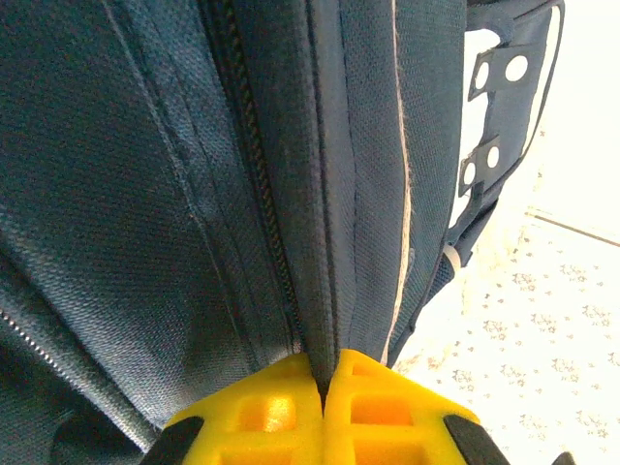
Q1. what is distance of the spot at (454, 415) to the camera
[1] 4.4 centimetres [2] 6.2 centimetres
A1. [2]

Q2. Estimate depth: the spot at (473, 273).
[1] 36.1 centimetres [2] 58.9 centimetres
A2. [2]

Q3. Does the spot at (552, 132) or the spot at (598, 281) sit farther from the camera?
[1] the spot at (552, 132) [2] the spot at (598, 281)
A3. [2]

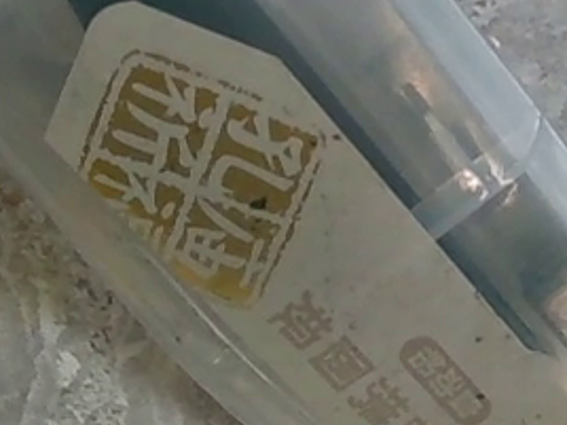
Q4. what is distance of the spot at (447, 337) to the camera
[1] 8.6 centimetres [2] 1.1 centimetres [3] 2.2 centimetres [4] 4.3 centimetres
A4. [1]

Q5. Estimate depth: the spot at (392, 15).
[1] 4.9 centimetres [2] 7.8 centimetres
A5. [2]

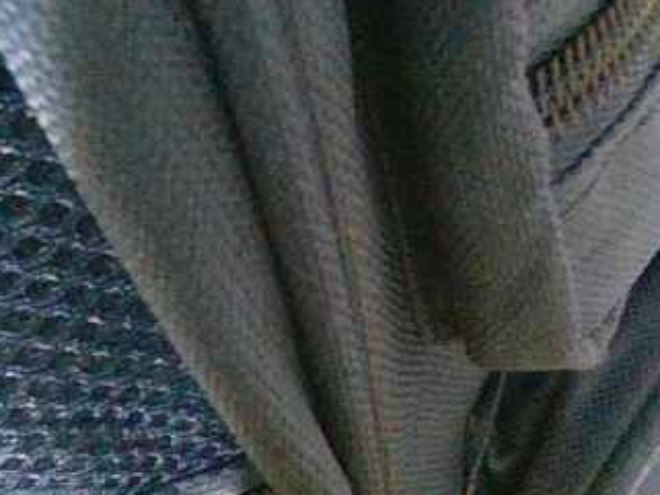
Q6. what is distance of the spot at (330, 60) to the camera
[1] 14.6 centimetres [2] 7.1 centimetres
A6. [2]

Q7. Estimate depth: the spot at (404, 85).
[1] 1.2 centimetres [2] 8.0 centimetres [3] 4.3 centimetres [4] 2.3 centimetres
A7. [2]

